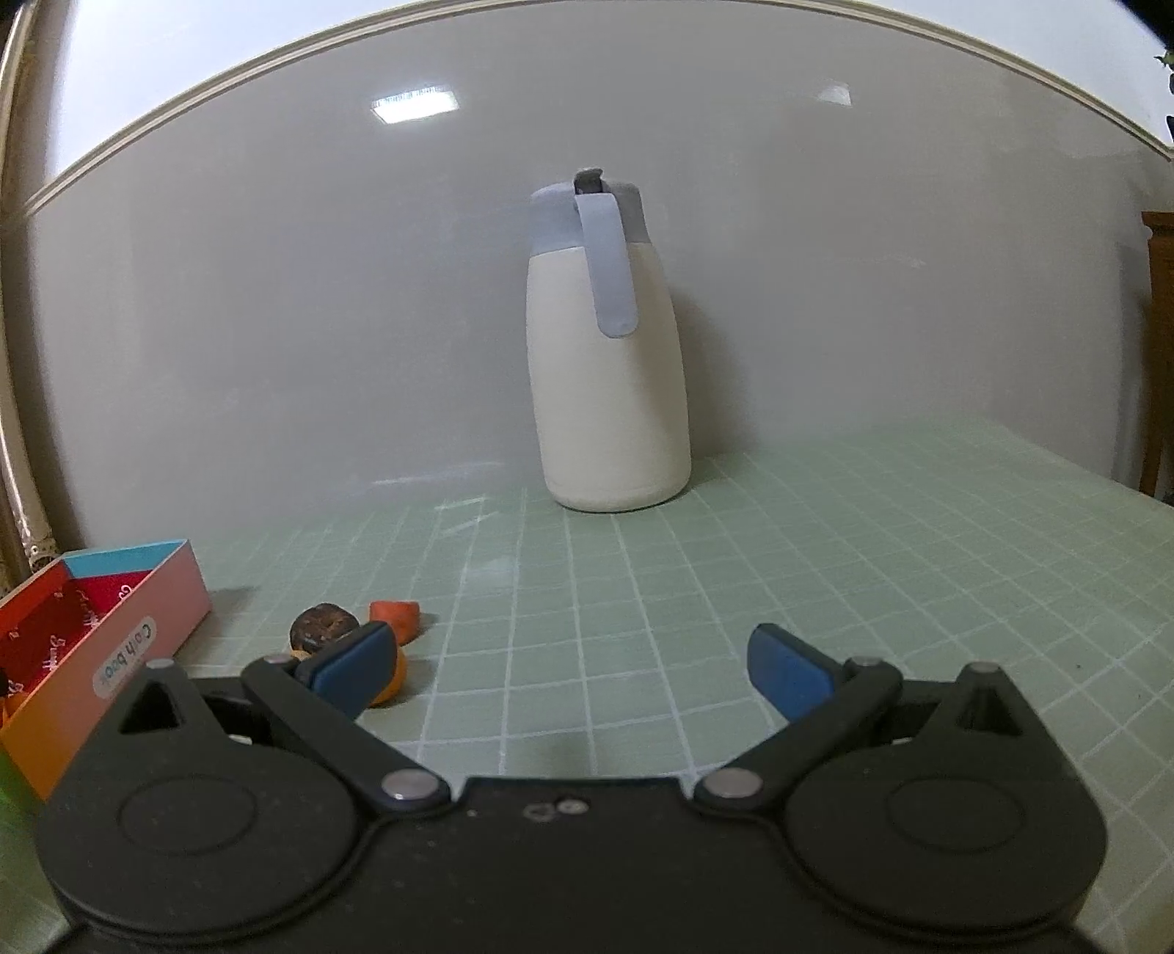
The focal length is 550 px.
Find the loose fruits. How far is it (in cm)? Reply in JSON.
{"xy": [323, 624], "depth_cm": 27.3}
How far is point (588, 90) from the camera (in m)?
0.44
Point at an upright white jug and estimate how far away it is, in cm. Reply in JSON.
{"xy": [608, 353], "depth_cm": 38.8}
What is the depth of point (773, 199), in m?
0.47
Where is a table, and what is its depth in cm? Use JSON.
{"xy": [806, 558], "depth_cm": 32.3}
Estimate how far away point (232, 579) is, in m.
0.40
